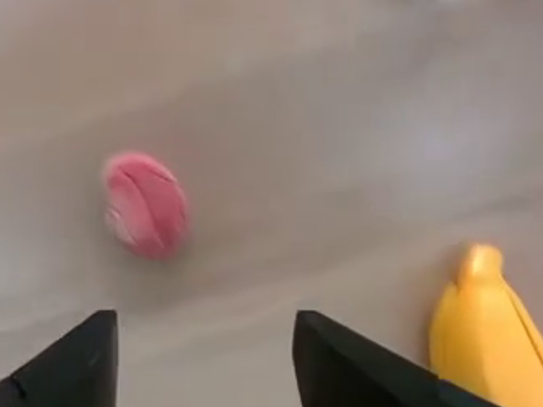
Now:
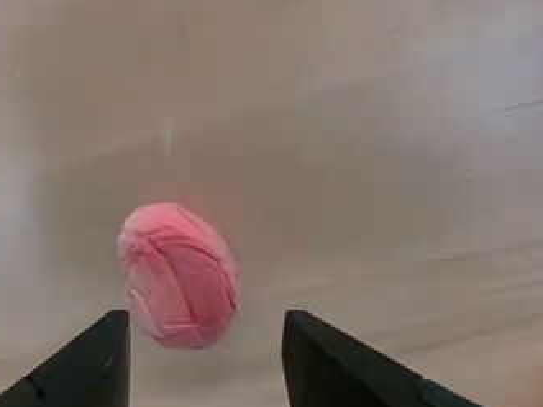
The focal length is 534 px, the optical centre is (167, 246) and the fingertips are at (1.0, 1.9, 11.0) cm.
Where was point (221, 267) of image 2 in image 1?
[175, 188]
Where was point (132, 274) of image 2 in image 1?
[111, 197]
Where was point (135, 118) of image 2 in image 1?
[109, 95]
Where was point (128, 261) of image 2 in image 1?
[109, 185]
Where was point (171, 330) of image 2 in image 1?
[140, 239]
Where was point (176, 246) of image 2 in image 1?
[144, 175]
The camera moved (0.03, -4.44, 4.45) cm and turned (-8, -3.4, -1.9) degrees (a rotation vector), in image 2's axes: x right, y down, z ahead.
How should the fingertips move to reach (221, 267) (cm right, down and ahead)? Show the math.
Same point in image 1: (175, 188)
Lens distortion: small
Without the rotation = (175, 188) rotated by (8, 3.4, 1.9) degrees = (211, 111)
Shift in y = 111 - 267 = -156 px
Pixels from centre = 111 - 246 = -135 px
Depth = (focal length × move down - pixels from centre × move ahead) / shift = (534 × (-4.44) - (-135) × 4.45) / (-156) = (-2370.96 - (-600.75)) / (-156) = -1770.21 / (-156) = 11.3 cm
Right of the camera = (x - centre x) × depth / focal length = (221 - 167) × 11.3 / 534 = 1.1 cm
Down from the camera = (y - centre y) × depth / focal length = (267 - 246) × 11.3 / 534 = 0.4 cm
From the fingertips = (right, down, depth) - fingertips = (1.1, 0.4, 11.3) - (1.0, 1.9, 11.0) = (0.1, -1.5, 0.3) cm
Would closing now pinch that exact spot? maybe
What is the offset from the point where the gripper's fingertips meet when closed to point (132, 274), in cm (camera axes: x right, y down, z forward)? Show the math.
Same point in image 1: (111, 197)
Lens distortion: small
Without the rotation = (111, 197) rotated by (8, 3.4, 1.9) degrees = (145, 119)
Shift in y = 119 - 274 = -155 px
Pixels from centre = 119 - 246 = -127 px
Depth = (focal length × move down - pixels from centre × move ahead) / shift = (534 × (-4.44) - (-127) × 4.45) / (-155) = (-2370.96 - (-565.15)) / (-155) = -1805.81 / (-155) = 11.7 cm
Right of the camera = (x - centre x) × depth / focal length = (132 - 167) × 11.7 / 534 = -0.8 cm
Down from the camera = (y - centre y) × depth / focal length = (274 - 246) × 11.7 / 534 = 0.6 cm
From the fingertips = (right, down, depth) - fingertips = (-0.8, 0.6, 11.7) - (1.0, 1.9, 11.0) = (-1.8, -1.3, 0.7) cm
Would closing now pinch that exact spot? maybe
